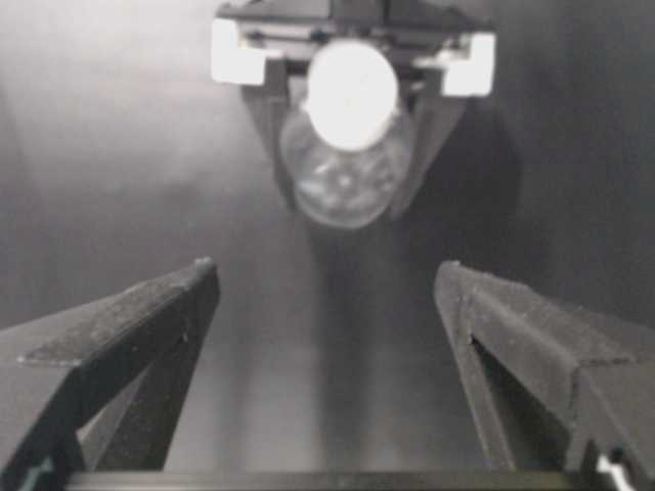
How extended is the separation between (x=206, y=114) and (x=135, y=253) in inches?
4.31

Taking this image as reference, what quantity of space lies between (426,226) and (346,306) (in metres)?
0.076

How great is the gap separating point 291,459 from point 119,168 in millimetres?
234

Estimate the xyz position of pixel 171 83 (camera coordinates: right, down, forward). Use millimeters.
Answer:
(-109, -123, 475)

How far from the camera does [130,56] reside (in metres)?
0.480

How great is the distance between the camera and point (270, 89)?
0.375 m

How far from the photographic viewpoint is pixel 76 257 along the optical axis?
46.6 centimetres

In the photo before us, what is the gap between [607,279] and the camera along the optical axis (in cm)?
42.9

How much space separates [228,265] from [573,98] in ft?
0.848

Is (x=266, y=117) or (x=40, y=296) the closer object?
(x=266, y=117)

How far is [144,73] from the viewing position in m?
0.477

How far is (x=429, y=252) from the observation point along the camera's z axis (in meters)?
0.444

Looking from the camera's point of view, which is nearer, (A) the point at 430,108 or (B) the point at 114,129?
(A) the point at 430,108

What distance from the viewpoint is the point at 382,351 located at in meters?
0.438

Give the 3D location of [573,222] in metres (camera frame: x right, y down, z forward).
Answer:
(0.164, -0.022, 0.436)

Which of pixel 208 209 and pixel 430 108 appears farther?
pixel 208 209

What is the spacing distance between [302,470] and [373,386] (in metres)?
0.071

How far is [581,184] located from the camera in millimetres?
439

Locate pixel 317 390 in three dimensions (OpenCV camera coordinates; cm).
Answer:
(-0.4, 8.9, 43.9)

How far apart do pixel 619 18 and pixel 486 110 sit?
109 mm

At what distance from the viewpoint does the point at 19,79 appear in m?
0.487
